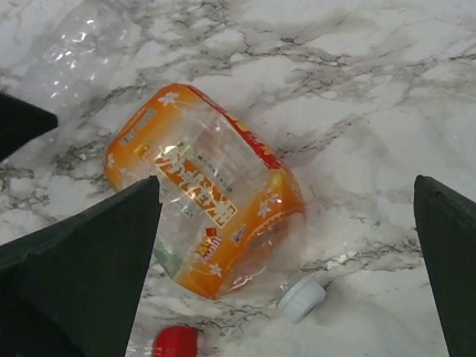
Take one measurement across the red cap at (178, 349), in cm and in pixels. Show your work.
Actual size ≈ 3.3 cm
Edge pixels: (153, 348), (197, 350)
Size in pixels = √((197 - 153)² + (350 - 348)²) = 44 px
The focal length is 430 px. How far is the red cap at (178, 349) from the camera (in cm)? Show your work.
Distance from the camera = focal length · actual size / size in pixels = 430 · 3.3 / 44 = 32.2 cm
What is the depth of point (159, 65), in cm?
44.3
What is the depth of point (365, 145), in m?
0.34
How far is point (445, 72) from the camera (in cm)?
33.4
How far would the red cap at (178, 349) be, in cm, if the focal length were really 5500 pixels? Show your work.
Distance from the camera = focal length · actual size / size in pixels = 5500 · 3.3 / 44 = 412.5 cm
